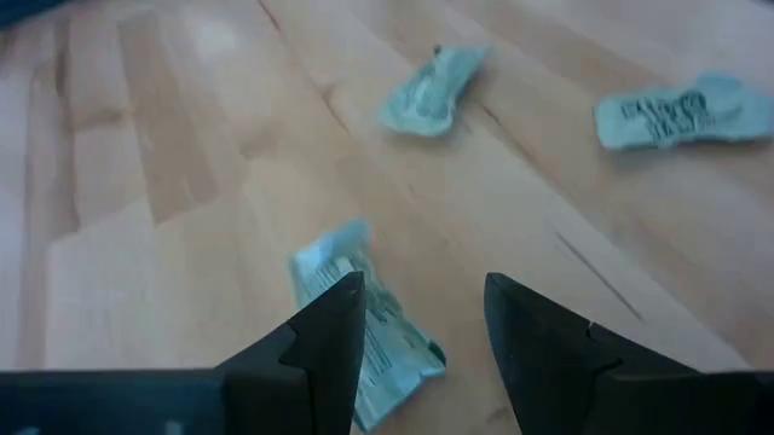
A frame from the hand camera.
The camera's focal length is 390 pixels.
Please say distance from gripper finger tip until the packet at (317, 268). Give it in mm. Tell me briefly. The packet at (317, 268) lies roughly 37 mm from the fingertips.
